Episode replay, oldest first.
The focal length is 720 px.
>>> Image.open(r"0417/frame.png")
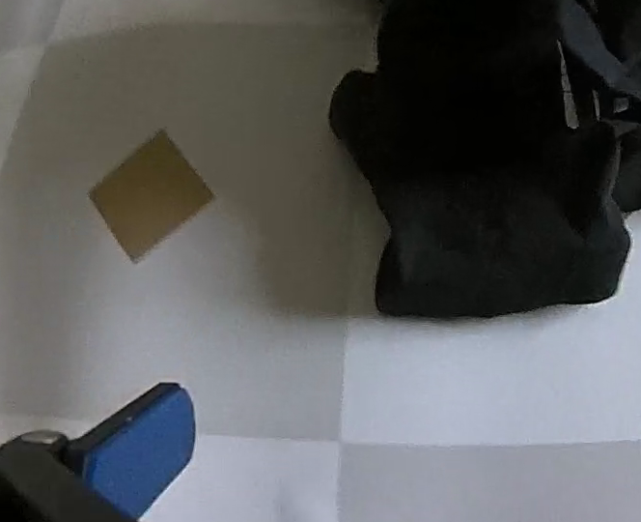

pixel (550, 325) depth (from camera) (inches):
10
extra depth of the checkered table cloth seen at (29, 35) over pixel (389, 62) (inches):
4
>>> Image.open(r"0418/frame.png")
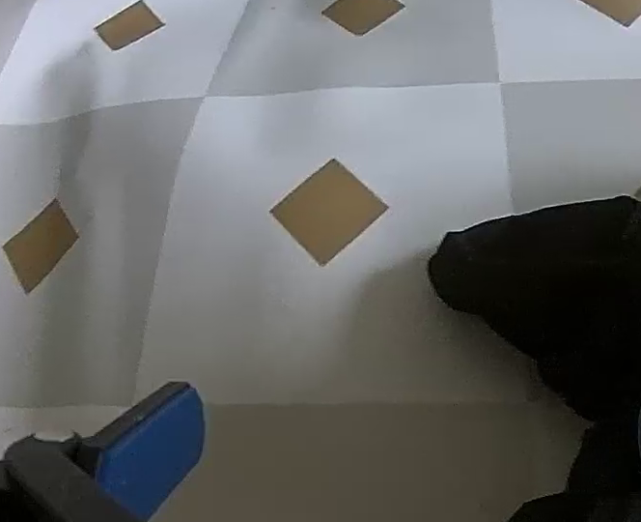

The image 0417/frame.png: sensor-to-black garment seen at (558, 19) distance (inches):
8
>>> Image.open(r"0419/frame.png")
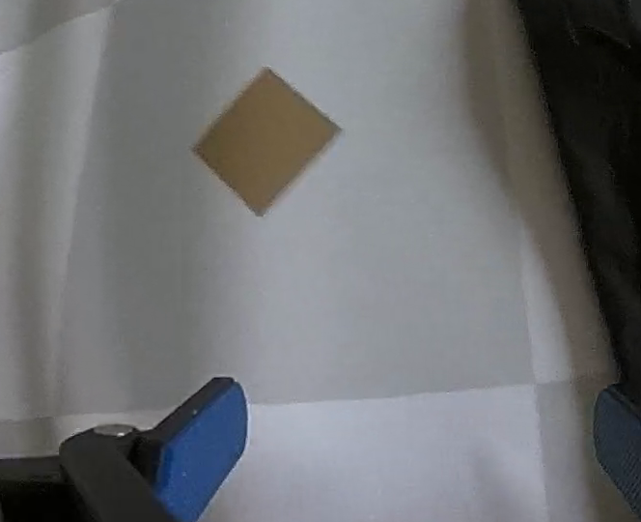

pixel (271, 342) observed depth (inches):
9
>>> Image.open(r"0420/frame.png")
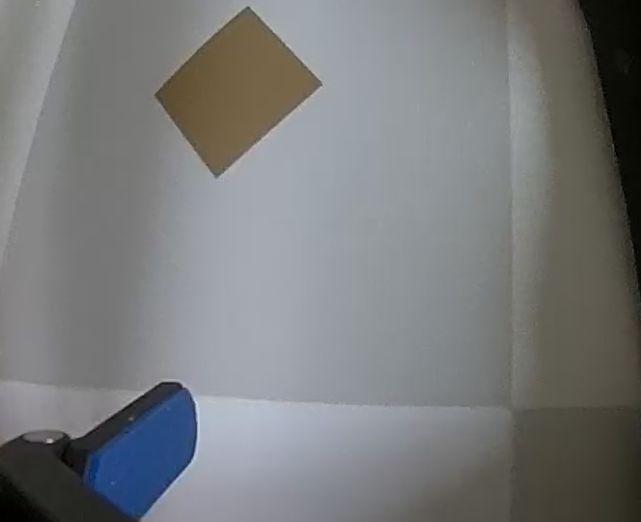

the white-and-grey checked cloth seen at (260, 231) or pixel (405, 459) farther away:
white-and-grey checked cloth seen at (260, 231)
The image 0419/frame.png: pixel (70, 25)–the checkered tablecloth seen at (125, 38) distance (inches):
2
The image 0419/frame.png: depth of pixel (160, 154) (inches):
11
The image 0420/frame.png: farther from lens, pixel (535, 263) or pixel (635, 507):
pixel (535, 263)
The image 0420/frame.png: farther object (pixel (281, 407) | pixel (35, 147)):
pixel (35, 147)
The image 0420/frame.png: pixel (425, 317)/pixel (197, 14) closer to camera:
pixel (425, 317)
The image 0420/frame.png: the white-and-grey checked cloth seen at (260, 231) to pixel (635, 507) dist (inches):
5
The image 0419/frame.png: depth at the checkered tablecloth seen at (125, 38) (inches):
12
